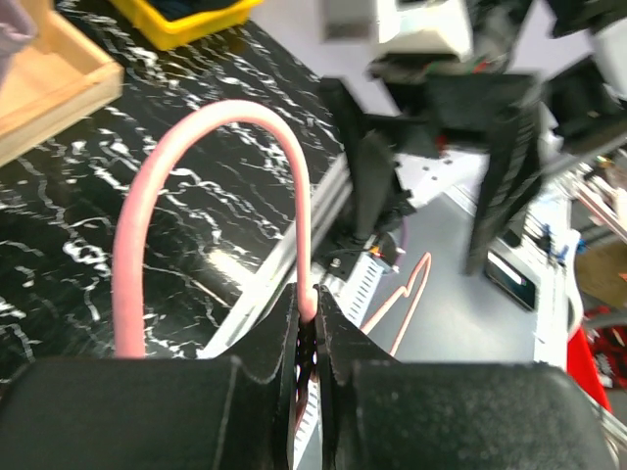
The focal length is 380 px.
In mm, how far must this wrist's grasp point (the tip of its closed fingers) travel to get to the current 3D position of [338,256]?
466

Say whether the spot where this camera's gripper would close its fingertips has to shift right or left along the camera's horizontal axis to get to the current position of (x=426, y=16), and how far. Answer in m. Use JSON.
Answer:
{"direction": "right", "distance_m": 0.058}

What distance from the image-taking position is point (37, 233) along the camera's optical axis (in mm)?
431

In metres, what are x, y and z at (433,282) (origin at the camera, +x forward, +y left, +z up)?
(0.698, -0.217, -0.080)

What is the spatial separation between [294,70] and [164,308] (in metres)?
0.542

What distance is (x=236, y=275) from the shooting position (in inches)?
20.74

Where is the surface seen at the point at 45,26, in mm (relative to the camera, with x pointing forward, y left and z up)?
(487, 347, 273)

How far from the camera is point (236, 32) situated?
0.730 m

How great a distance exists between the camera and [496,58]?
22.9cm

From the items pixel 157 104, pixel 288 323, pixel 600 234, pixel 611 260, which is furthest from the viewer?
pixel 611 260

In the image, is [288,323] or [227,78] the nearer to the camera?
[288,323]

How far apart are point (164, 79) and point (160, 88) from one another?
0.022 meters

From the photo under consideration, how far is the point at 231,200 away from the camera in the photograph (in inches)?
22.48

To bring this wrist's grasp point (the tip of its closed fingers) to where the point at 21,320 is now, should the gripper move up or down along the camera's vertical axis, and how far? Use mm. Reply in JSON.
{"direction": "down", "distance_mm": 66}

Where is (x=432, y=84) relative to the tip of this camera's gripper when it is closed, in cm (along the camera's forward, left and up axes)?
(7.4, -7.1, 11.0)

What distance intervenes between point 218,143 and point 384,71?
0.413 meters

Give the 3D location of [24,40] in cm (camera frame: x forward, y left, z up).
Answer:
(30.2, 23.1, 15.8)

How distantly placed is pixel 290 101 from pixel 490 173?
569mm

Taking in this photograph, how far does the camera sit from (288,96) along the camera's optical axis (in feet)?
2.380

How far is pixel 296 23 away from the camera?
2.462 feet

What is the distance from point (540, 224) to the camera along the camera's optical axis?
0.978 metres

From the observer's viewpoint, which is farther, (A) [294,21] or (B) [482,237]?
(A) [294,21]

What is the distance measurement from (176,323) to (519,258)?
0.754m

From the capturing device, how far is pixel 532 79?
0.613ft

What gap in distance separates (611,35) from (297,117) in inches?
19.76

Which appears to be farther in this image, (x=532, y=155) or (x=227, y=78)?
(x=227, y=78)

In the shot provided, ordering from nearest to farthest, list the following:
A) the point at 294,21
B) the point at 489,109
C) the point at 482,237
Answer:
the point at 489,109 → the point at 482,237 → the point at 294,21
